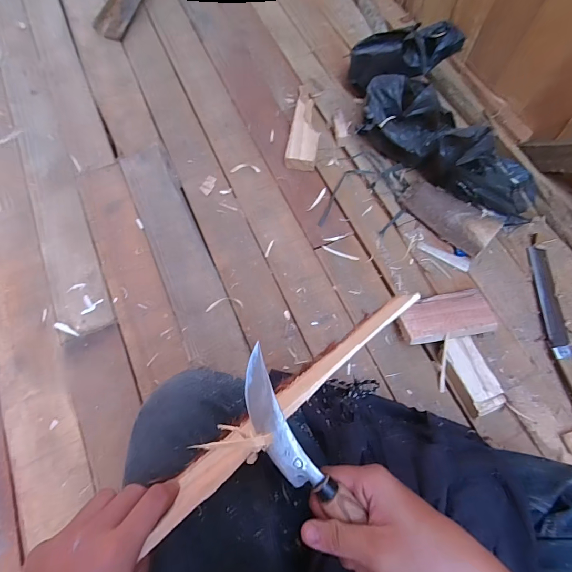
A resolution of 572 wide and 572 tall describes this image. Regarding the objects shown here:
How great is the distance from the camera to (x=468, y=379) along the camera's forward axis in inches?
21.33

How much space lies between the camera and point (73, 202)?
69.5 cm

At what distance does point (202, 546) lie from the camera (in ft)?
1.025

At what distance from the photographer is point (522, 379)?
571 mm

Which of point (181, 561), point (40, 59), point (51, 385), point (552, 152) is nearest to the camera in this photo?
point (181, 561)

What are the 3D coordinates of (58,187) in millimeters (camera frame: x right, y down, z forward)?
(-449, -194, 709)

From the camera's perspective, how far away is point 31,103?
78.4cm

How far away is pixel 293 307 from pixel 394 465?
29.8cm

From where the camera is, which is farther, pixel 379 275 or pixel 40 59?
pixel 40 59

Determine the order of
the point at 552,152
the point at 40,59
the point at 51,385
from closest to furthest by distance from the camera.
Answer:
the point at 51,385 < the point at 552,152 < the point at 40,59

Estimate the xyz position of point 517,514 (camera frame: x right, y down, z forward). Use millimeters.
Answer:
(223, 220, 346)

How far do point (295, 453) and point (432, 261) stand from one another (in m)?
0.491

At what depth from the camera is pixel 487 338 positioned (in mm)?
596

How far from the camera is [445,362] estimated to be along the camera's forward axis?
560 millimetres

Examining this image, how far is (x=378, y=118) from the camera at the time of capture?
663mm

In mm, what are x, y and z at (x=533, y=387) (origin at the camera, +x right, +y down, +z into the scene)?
(391, 161, 568)

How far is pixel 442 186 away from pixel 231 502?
2.072 feet

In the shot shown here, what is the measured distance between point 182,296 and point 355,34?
0.787 metres

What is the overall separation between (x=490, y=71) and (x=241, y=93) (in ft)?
1.729

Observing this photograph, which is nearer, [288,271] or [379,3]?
[288,271]

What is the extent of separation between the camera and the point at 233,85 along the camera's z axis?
2.724ft

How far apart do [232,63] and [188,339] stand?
67.6cm

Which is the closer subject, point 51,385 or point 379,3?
point 51,385
